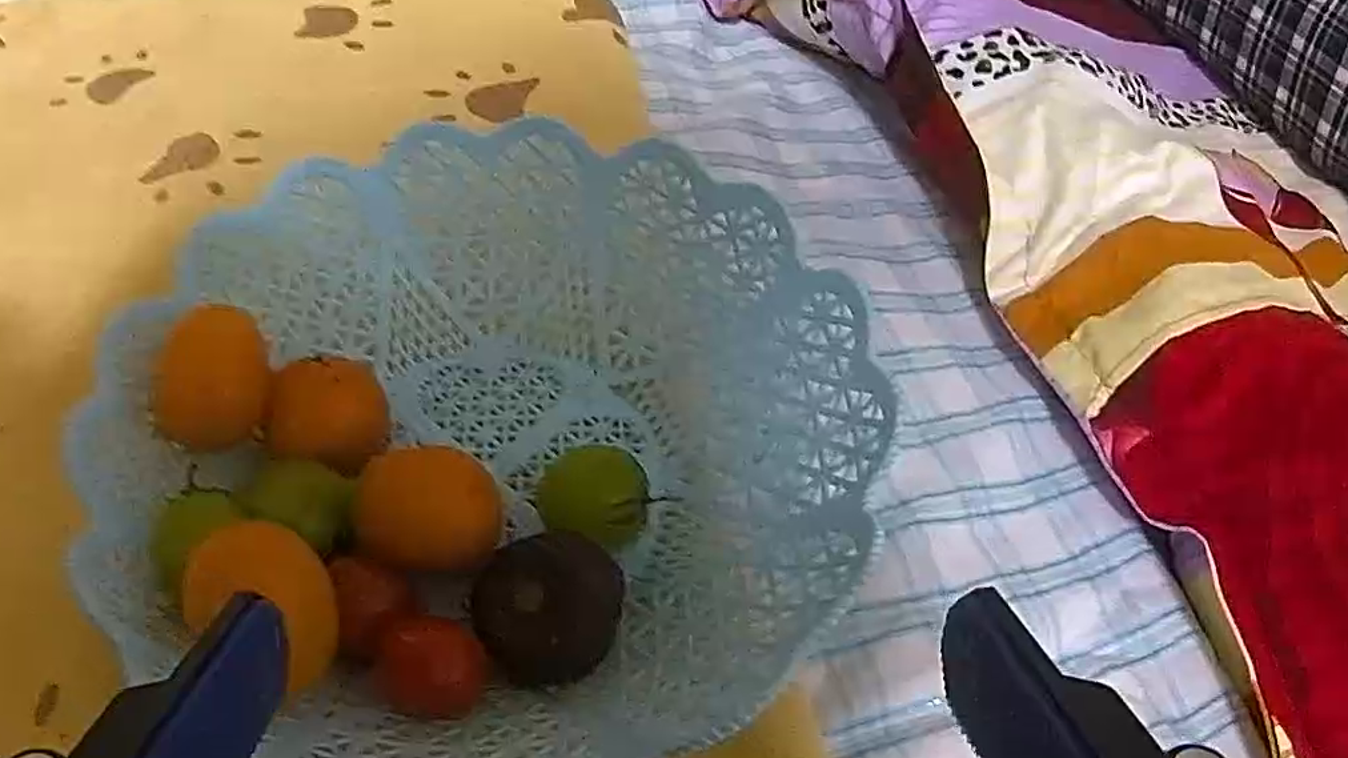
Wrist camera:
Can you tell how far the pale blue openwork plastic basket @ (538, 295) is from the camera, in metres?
0.278 m
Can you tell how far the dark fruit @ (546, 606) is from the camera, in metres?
0.184 m
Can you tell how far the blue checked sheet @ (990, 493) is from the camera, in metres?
0.255 m
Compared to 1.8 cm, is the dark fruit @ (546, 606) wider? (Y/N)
Y
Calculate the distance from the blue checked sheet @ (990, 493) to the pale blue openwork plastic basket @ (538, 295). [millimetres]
169 mm
